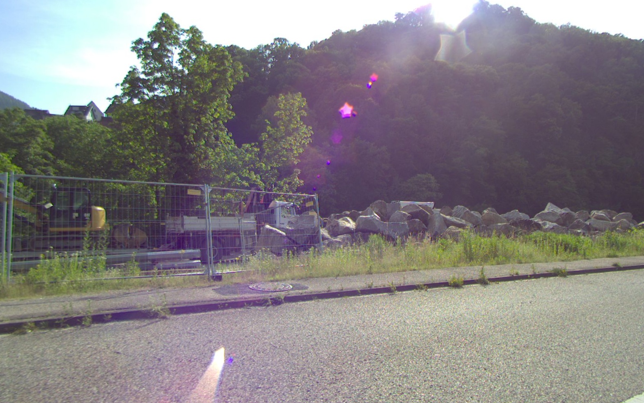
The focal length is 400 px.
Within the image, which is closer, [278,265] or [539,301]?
[539,301]

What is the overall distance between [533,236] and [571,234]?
2726 millimetres

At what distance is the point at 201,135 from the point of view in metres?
26.4

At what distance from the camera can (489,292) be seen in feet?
25.3

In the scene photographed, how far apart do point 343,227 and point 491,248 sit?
4.76 m

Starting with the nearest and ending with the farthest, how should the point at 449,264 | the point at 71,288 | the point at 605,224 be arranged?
the point at 71,288 → the point at 449,264 → the point at 605,224

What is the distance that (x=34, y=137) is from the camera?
1982 inches

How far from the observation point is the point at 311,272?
8545 millimetres

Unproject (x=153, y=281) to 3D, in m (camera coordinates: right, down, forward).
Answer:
(-3.23, 1.47, 7.51)

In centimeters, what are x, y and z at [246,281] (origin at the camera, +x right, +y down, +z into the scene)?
(-145, 146, 761)

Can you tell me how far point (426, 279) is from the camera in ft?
27.8

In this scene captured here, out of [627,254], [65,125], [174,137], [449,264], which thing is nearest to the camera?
[449,264]

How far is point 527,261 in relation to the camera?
12.2 metres

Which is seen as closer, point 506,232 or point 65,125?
point 506,232

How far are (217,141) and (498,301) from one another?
23.3 m

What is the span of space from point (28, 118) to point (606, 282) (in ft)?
217

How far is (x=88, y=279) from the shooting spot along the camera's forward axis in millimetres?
6958

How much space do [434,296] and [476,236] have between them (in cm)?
743

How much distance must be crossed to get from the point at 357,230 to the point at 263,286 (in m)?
7.31

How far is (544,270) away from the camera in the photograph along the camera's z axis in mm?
10504

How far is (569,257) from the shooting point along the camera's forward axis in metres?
13.9

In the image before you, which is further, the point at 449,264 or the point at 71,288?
the point at 449,264

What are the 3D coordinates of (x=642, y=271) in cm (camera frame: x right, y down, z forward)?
(878, 186, 1159)
